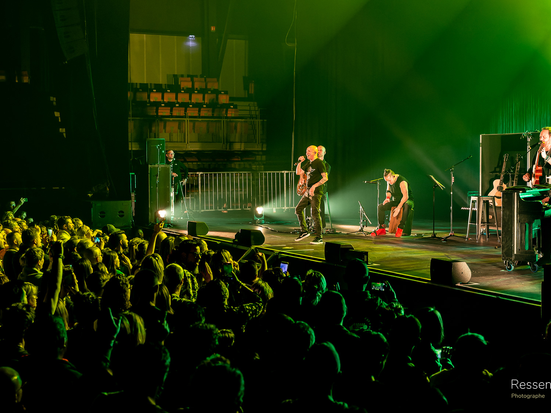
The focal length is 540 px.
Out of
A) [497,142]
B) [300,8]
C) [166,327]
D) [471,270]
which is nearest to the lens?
[166,327]

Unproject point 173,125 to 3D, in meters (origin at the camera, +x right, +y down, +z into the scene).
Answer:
(-3.30, -2.64, 17.40)

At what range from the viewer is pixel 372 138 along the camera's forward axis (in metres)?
14.0

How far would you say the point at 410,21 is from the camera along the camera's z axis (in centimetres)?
1313

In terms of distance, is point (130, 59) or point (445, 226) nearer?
point (445, 226)

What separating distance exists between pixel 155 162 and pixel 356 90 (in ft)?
20.1

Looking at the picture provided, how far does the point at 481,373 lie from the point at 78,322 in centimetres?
207

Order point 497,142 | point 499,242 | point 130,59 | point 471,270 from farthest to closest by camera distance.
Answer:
point 130,59 > point 497,142 > point 499,242 > point 471,270

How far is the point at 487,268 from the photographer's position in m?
5.72

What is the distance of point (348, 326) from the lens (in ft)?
10.0

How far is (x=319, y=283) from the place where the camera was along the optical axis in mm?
3702

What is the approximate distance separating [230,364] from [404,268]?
415cm

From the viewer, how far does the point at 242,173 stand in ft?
45.9

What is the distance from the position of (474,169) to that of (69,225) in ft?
32.2

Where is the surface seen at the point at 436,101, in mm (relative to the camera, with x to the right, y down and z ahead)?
(3932, -2560, 13186)

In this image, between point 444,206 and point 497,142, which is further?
point 444,206

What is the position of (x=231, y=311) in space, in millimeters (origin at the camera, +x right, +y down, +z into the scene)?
(-228, 551, 2814)

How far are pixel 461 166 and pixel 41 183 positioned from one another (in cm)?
1094

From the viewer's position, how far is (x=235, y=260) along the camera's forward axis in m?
7.01

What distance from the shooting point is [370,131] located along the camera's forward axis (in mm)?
14030

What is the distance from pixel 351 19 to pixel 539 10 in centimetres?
444

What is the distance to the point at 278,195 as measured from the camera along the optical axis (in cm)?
1340

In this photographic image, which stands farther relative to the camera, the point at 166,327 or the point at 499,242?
the point at 499,242
